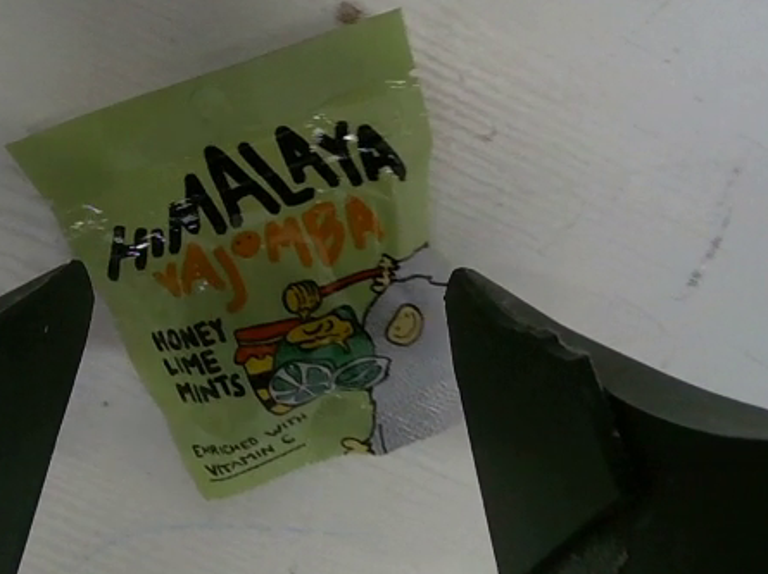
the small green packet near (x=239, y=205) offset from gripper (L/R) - 0.7 centimetres left
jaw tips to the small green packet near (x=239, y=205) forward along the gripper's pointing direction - 1.6 centimetres
